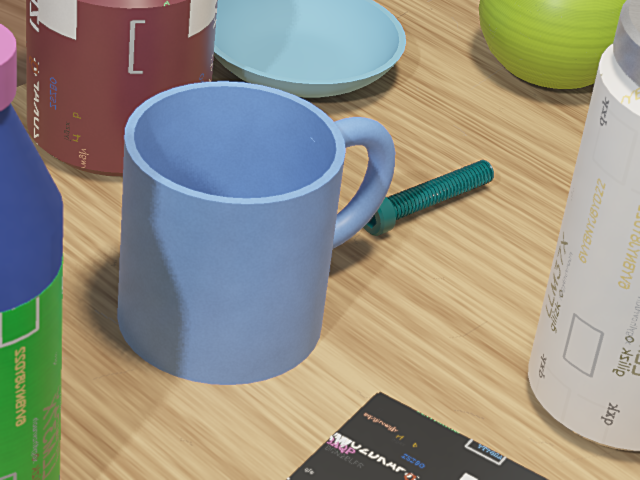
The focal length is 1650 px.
the depth at the point at (54, 279)? Tell me briefly.
17.2 inches.
From the camera's point of view, is the mug at (236, 255) or the bowl at (307, 43) farther away? Tell me briefly.
The bowl is the farther one.
I'm wondering how far the bolt at (428, 195) is from the bowl at (307, 43). Tell me briefly.
I'd say 5.1 inches.
Camera distance of the bolt at (428, 195)? Tell me briefly.
Close to 25.2 inches.
What's the camera's distance to the point at (105, 90)? Tell me briefly.
24.3 inches or so.
How far into the scene is the point at (308, 166), counting from the camera? Tell me briefly.
About 22.5 inches from the camera.
